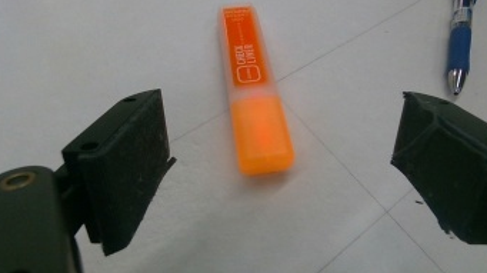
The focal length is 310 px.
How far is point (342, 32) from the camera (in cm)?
20.7
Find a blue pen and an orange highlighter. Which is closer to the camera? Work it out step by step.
Blue pen: at (464, 27), depth ≈ 19.8 cm
Orange highlighter: at (262, 137), depth ≈ 14.4 cm
Compare the depths: 14.4 < 19.8
Closer: orange highlighter
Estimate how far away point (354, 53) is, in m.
0.20
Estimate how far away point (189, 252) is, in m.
0.14
